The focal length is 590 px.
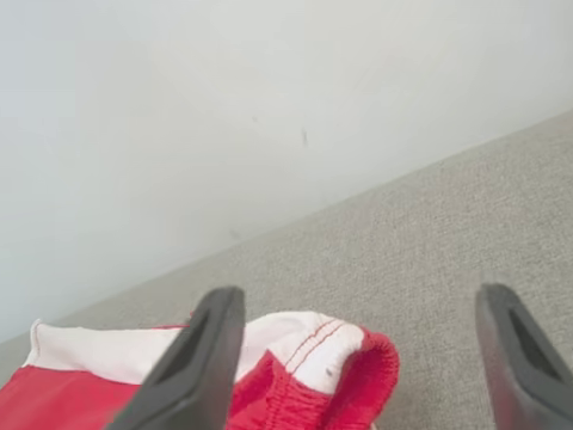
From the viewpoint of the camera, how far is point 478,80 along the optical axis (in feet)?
1.55

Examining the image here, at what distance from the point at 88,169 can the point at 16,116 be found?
0.237 ft

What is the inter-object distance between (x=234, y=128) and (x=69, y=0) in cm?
15.7

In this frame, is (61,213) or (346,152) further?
(61,213)

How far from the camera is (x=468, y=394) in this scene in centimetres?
19.7

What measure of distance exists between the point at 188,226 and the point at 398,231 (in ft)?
1.06

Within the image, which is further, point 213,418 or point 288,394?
point 288,394

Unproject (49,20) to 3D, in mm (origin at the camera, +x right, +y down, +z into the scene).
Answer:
(-184, -152, 498)

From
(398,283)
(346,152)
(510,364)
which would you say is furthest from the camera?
(346,152)

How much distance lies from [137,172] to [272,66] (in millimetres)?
165

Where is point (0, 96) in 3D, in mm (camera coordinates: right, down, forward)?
(-240, -100, 539)

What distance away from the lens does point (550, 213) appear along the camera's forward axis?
0.825ft

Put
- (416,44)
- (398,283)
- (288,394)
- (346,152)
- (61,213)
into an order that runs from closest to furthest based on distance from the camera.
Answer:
1. (288,394)
2. (398,283)
3. (416,44)
4. (346,152)
5. (61,213)

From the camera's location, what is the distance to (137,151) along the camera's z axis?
21.68 inches

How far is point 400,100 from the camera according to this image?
49.1cm

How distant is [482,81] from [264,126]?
0.625ft

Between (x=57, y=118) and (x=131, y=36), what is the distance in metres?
0.11

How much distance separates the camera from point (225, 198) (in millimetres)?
568

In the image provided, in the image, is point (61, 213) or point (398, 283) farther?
point (61, 213)

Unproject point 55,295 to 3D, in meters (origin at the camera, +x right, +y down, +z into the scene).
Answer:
(-0.242, 0.087, 0.660)

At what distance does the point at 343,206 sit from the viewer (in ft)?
1.20

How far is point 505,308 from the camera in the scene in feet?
0.31

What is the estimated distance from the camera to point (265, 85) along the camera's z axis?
0.50 meters
